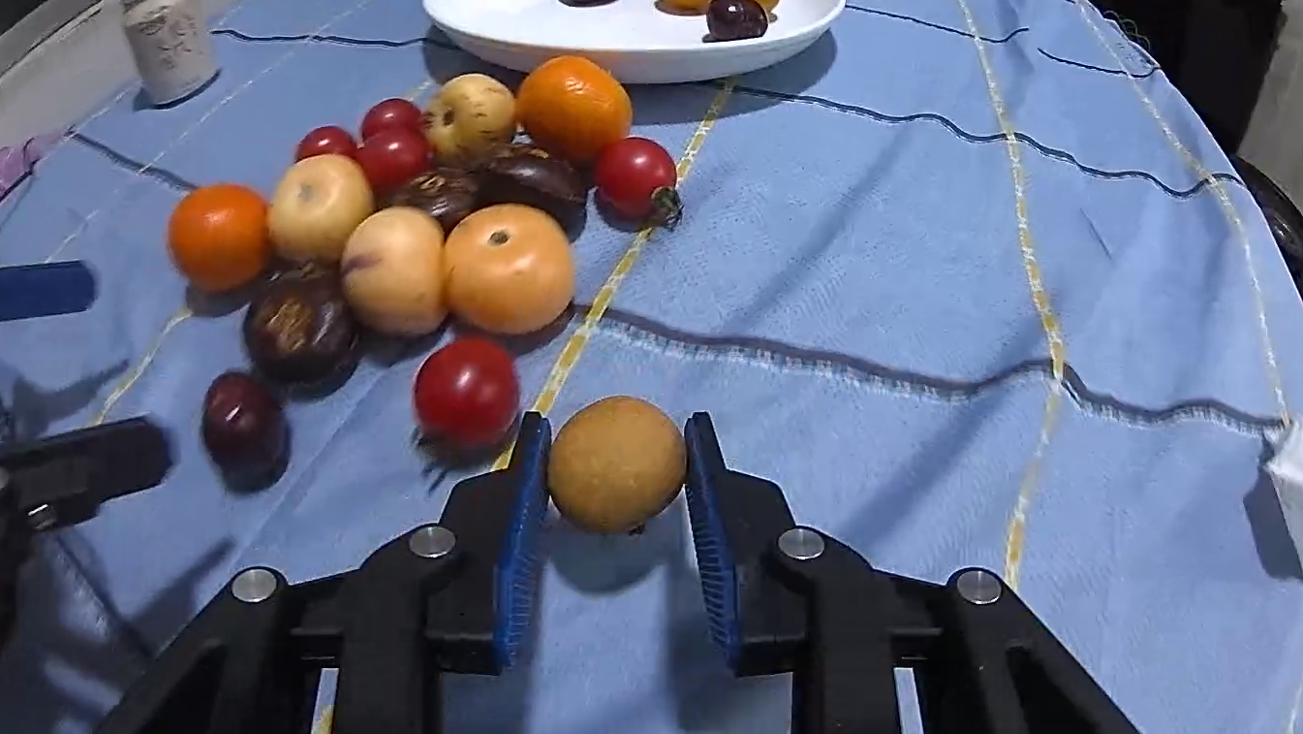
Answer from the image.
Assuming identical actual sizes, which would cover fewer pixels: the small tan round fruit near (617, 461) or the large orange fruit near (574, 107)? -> the large orange fruit
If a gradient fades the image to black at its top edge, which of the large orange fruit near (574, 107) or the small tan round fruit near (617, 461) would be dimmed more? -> the large orange fruit
